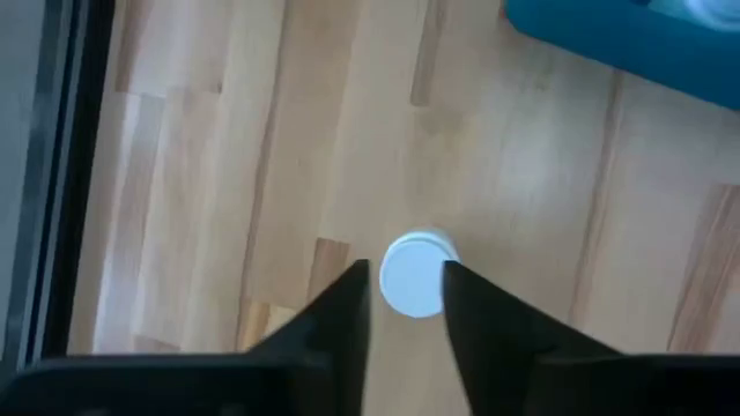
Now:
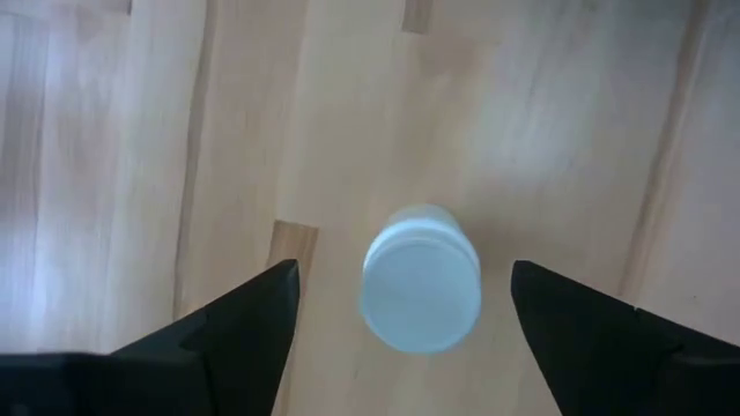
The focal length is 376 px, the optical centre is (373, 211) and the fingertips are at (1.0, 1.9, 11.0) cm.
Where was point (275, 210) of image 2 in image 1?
[318, 230]
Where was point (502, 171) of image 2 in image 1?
[483, 201]
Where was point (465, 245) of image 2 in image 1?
[451, 252]
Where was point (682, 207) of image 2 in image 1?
[616, 228]
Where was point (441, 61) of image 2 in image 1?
[438, 125]
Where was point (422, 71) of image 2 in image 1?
[425, 132]
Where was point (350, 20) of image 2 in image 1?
[374, 96]
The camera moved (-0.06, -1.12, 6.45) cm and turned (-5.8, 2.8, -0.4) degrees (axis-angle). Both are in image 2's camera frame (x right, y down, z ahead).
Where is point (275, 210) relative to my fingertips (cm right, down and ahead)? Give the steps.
Match in image 1: (318, 230)
Lens distortion: small
With the camera's turn undone = (318, 230) rotated by (5.8, -2.8, 0.4) degrees = (299, 191)
Parallax in x = 299 - 275 = 24 px
Pixels from centre = 299 - 373 = -74 px
Depth = (focal length * move right - pixels from centre * move ahead) / parallax = (376 * (-0.06) - (-74) * 6.45) / 24 = (-22.56 - (-477.3)) / 24 = 454.74 / 24 = 18.9 cm
Right of the camera = (x - centre x) * depth / focal length = (275 - 373) * 18.9 / 376 = -4.9 cm
Down from the camera = (y - centre y) * depth / focal length = (210 - 211) * 18.9 / 376 = -0.1 cm
Offset = (right, down, depth) - fingertips = (-4.9, -0.1, 18.9) - (1.0, 1.9, 11.0) = (-5.9, -2.0, 7.9) cm
Between the fingers? no
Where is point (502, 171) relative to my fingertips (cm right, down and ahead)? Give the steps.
Match in image 1: (483, 201)
Lens distortion: small
With the camera's turn undone = (483, 201) rotated by (5.8, -2.8, 0.4) degrees = (464, 164)
Parallax in x = 464 - 502 = -38 px
Pixels from centre = 464 - 373 = 91 px
Depth = (focal length * move right - pixels from centre * move ahead) / parallax = (376 * (-0.06) - 91 * 6.45) / (-38) = (-22.56 - 586.95) / (-38) = -609.51 / (-38) = 16.0 cm
Right of the camera = (x - centre x) * depth / focal length = (502 - 373) * 16.0 / 376 = 5.5 cm
Down from the camera = (y - centre y) * depth / focal length = (171 - 211) * 16.0 / 376 = -1.7 cm
Offset = (right, down, depth) - fingertips = (5.5, -1.7, 16.0) - (1.0, 1.9, 11.0) = (4.5, -3.6, 5.0) cm
Between the fingers? no
